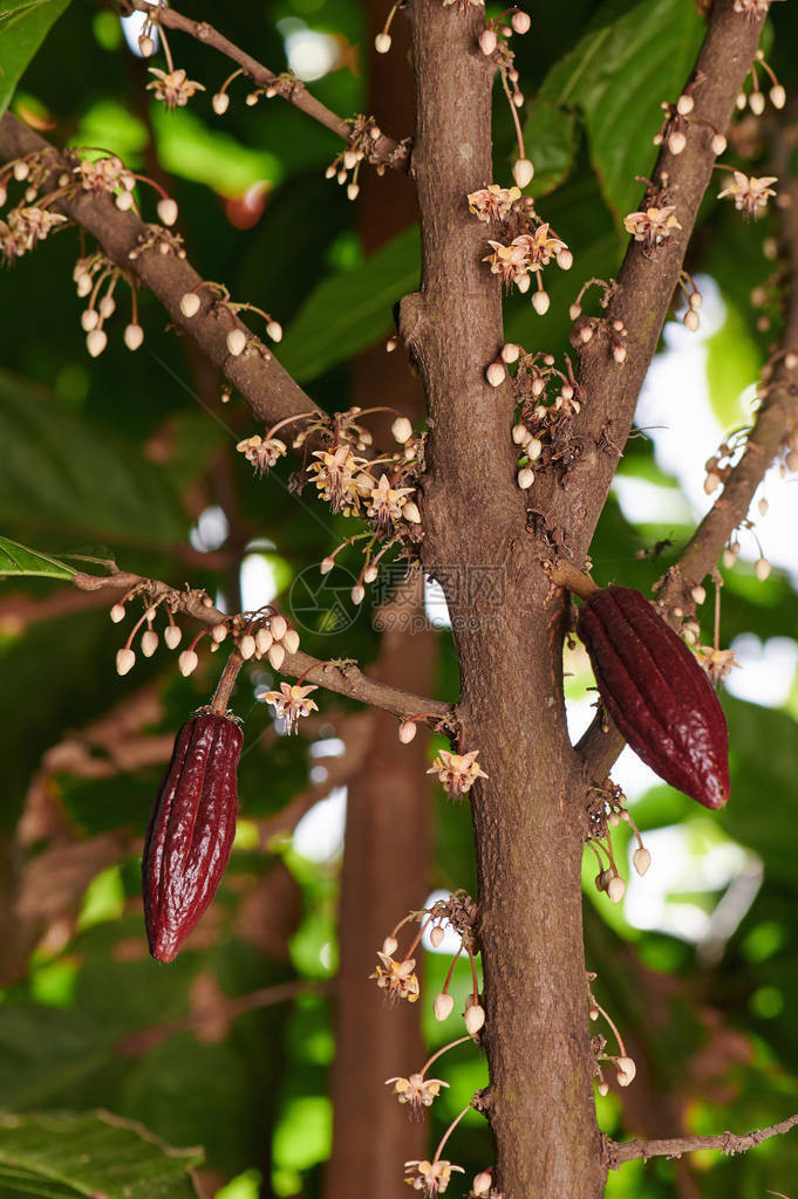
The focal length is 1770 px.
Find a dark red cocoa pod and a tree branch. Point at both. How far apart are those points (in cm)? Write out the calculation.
Dark red cocoa pod: pixel (190, 831), depth ≈ 49.7 cm
Tree branch: pixel (295, 660), depth ≈ 50.1 cm
Offset in the image plane ≈ 5.6 cm
Depth offset = 50.1 − 49.7 = 0.4 cm
Straight-line distance = √(offset in the image plane² + depth offset²) = √(5.6² + 0.4²) = 5.6 cm
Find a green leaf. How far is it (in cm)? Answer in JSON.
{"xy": [350, 308], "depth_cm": 73.9}
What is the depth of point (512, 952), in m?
0.495
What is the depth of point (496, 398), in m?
0.522
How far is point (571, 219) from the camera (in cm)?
85.4
